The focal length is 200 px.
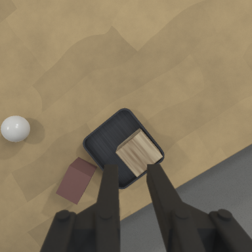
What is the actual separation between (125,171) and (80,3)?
279 millimetres

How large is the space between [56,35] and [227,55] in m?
0.268

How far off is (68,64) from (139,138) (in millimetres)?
170

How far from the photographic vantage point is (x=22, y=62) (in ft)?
1.040

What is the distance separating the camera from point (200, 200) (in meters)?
0.755

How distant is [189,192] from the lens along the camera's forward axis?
83.5 cm

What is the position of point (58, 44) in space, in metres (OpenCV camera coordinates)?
(-0.111, -0.132, 0.312)

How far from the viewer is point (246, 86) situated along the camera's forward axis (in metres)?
0.310

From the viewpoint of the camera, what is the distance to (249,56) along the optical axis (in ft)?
1.001

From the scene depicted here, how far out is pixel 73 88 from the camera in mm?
319

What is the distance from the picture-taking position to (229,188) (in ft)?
2.351

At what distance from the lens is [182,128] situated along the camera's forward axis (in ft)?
1.048

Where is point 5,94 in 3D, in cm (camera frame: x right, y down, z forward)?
(-20.8, -5.4, 32.3)

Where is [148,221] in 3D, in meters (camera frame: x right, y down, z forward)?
(0.092, 0.396, 0.818)

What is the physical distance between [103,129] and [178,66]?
153 mm

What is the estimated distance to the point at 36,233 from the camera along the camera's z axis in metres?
0.348

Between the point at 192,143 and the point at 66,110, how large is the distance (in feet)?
0.697
